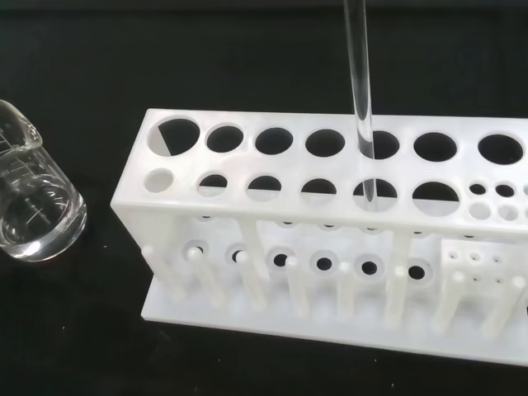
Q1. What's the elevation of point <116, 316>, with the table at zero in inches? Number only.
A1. 0.0

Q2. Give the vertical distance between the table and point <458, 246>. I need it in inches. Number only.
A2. 0.8

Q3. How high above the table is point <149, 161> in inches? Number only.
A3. 3.5

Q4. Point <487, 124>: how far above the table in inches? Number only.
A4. 3.5

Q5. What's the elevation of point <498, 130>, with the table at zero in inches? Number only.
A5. 3.4

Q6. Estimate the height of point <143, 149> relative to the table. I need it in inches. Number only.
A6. 3.5

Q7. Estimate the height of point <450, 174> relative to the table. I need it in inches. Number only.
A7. 3.5

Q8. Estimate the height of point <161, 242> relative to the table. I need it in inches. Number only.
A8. 1.7

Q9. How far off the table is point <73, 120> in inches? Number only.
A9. 0.0

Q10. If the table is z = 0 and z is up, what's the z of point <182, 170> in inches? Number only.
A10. 3.4

